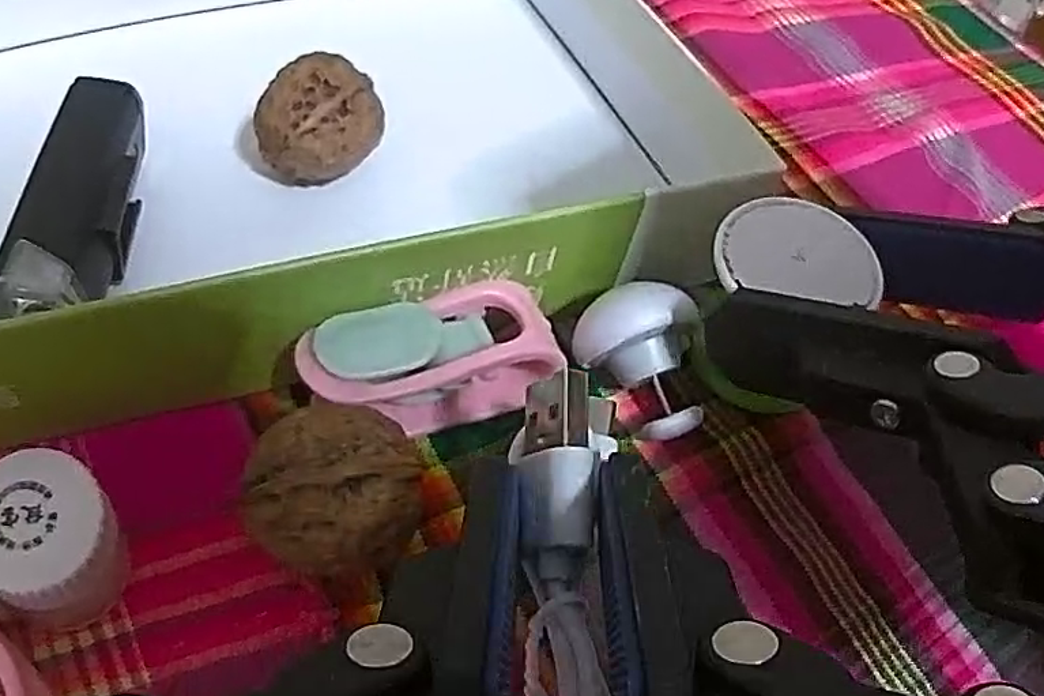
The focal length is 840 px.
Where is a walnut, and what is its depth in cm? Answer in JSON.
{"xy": [317, 121], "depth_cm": 18.1}
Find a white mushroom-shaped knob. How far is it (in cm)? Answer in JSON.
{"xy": [640, 343], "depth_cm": 15.9}
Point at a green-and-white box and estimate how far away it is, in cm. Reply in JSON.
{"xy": [147, 350], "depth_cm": 13.3}
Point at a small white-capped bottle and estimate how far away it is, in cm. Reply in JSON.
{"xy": [45, 541], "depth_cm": 10.8}
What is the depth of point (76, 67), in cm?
21.2
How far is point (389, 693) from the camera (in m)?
0.073
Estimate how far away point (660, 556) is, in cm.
9.4
